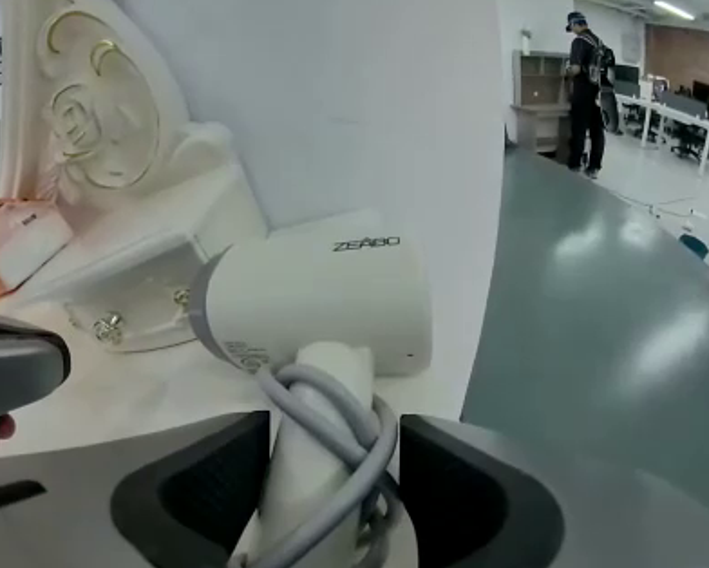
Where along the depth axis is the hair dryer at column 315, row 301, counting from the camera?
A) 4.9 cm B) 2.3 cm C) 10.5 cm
C)
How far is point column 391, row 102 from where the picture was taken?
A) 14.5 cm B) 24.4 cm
B)
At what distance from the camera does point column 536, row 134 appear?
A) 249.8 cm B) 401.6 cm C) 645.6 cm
A)
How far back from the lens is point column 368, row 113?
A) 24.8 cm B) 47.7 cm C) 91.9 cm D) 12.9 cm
A)
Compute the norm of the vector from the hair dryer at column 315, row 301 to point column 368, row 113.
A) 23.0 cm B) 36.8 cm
A)
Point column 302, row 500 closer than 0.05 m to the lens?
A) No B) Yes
A)
